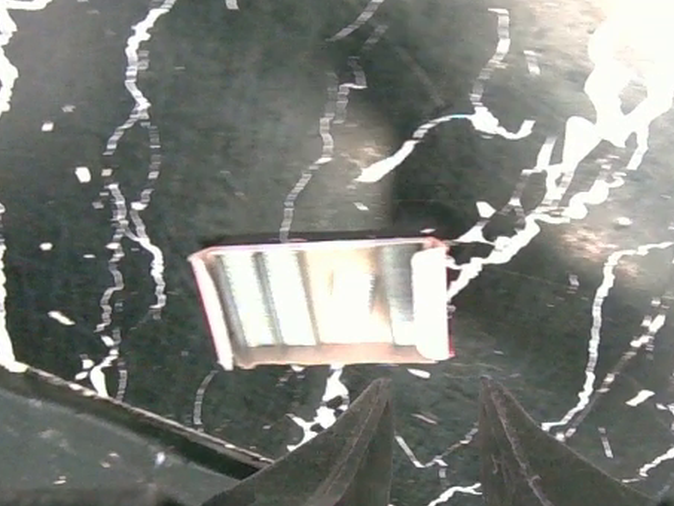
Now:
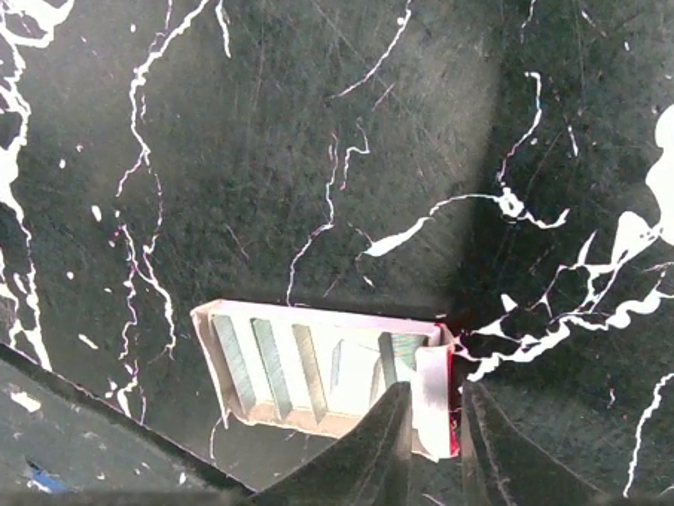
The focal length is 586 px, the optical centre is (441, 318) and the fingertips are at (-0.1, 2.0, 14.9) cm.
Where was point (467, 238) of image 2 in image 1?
[449, 155]
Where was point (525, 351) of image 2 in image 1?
[501, 252]
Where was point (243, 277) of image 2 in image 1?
[239, 221]
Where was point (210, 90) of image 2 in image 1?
[214, 41]
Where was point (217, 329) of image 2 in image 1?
[217, 270]
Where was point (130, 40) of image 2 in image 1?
out of view
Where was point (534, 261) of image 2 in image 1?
[504, 168]
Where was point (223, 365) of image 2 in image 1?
[221, 309]
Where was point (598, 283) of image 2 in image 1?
[561, 182]
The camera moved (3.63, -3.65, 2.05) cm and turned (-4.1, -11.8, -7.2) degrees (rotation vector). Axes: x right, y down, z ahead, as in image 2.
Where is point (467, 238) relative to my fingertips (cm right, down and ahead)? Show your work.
In image 1: (449, 155)
Lens distortion: small
Without the rotation = (449, 155) rotated by (4.1, 11.8, 7.2) degrees = (598, 114)
Shift in x = 598 - 467 = 131 px
Pixels from centre = 598 - 441 = 157 px
Depth = (focal length * move right - pixels from centre * move ahead) / shift = (586 * 3.63 - 157 * 2.05) / 131 = (2127.18 - 321.85) / 131 = 1805.33 / 131 = 13.8 cm
Right of the camera = (x - centre x) * depth / focal length = (467 - 441) * 13.8 / 586 = 0.6 cm
Down from the camera = (y - centre y) * depth / focal length = (238 - 318) * 13.8 / 586 = -1.9 cm
From the fingertips = (right, down, depth) - fingertips = (0.6, -1.9, 13.8) - (-0.1, 2.0, 14.9) = (0.7, -3.9, -1.1) cm
Between the fingers? no
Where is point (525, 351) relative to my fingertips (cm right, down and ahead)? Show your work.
In image 1: (501, 252)
Lens distortion: small
Without the rotation = (501, 252) rotated by (4.1, 11.8, 7.2) degrees = (640, 221)
Shift in y = 221 - 351 = -130 px
Pixels from centre = 221 - 318 = -97 px
Depth = (focal length * move down - pixels from centre * move ahead) / shift = (586 * (-3.65) - (-97) * 2.05) / (-130) = (-2138.9 - (-198.85)) / (-130) = -1940.05 / (-130) = 14.9 cm
Right of the camera = (x - centre x) * depth / focal length = (525 - 441) * 14.9 / 586 = 2.1 cm
Down from the camera = (y - centre y) * depth / focal length = (351 - 318) * 14.9 / 586 = 0.8 cm
From the fingertips = (right, down, depth) - fingertips = (2.1, 0.8, 14.9) - (-0.1, 2.0, 14.9) = (2.2, -1.2, 0.0) cm
Between the fingers? maybe
